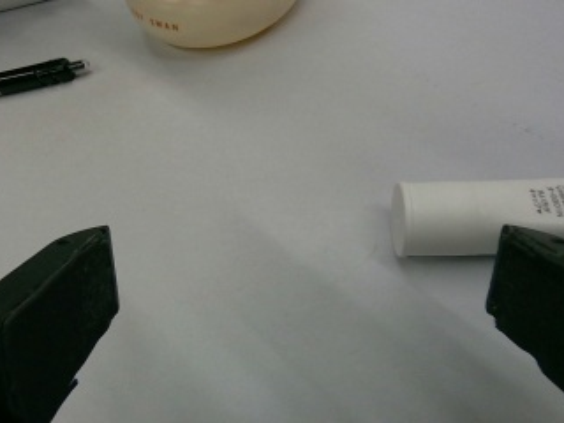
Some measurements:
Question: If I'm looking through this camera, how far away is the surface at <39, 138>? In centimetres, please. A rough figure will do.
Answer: Close to 19 centimetres.

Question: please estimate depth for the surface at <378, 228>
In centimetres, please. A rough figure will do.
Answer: It's 14 centimetres away.

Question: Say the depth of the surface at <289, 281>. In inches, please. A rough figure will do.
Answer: It's 5 inches away.

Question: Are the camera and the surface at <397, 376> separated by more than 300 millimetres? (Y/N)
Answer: N

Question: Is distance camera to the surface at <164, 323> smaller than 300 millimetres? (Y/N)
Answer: Y

